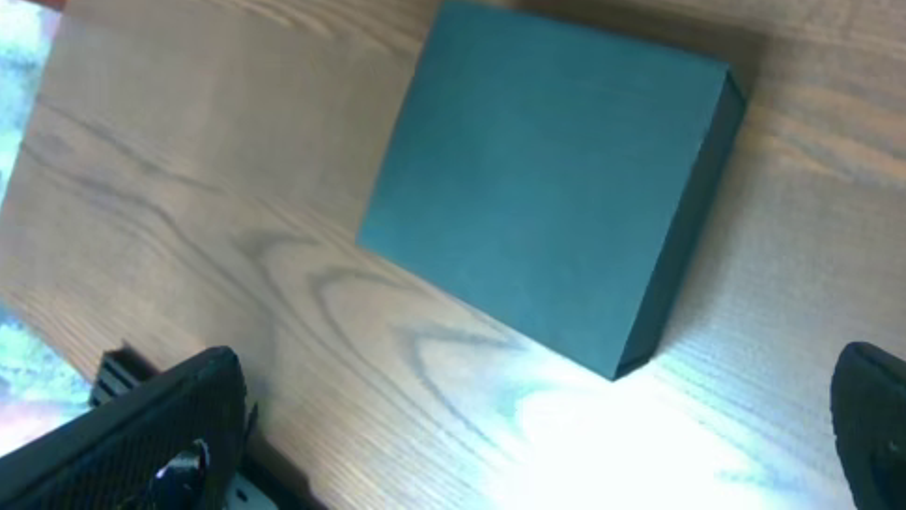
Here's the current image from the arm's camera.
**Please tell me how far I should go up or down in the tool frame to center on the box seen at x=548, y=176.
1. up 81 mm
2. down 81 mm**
2

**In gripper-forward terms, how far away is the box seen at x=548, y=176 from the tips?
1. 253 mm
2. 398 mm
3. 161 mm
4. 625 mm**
1

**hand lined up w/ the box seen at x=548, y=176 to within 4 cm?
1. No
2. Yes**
1

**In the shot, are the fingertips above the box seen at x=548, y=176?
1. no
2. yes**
1

